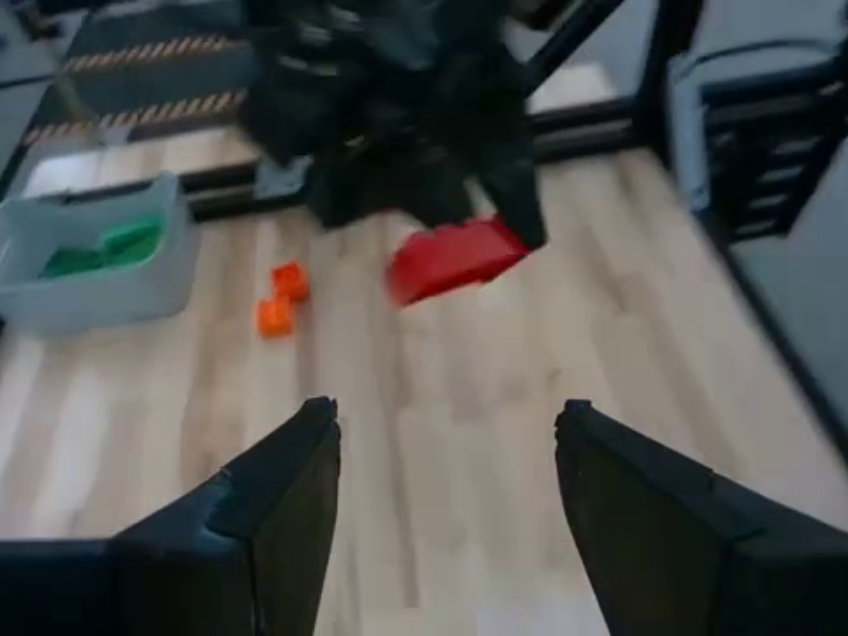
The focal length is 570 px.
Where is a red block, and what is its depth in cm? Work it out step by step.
Position in the image: (449, 257)
Edges: (385, 277), (515, 237)
Size in pixels = √((515 - 385)² + (277 - 237)²) = 136 px
Physical size ≈ 6.1 cm
Depth = focal length × physical size / size in pixels = 570 × 6.1 / 136 = 25.6 cm
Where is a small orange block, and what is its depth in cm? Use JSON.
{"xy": [288, 276], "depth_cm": 56.4}
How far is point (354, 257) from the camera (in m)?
0.599
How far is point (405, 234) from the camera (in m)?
0.609
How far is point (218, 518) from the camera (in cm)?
6.2
